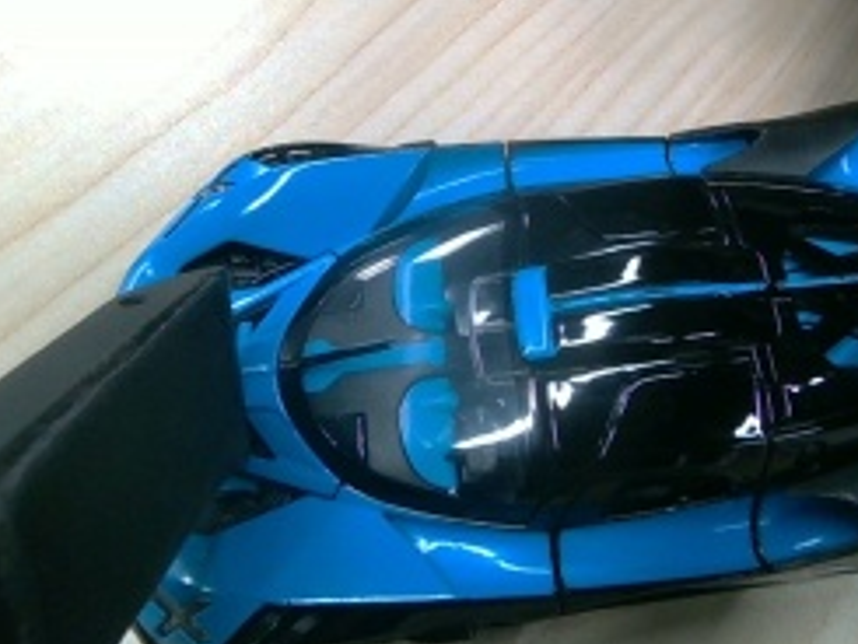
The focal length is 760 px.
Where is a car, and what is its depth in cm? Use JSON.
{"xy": [611, 348], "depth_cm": 8.5}
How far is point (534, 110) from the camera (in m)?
0.14
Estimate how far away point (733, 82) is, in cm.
15.1
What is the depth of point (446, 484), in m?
0.09
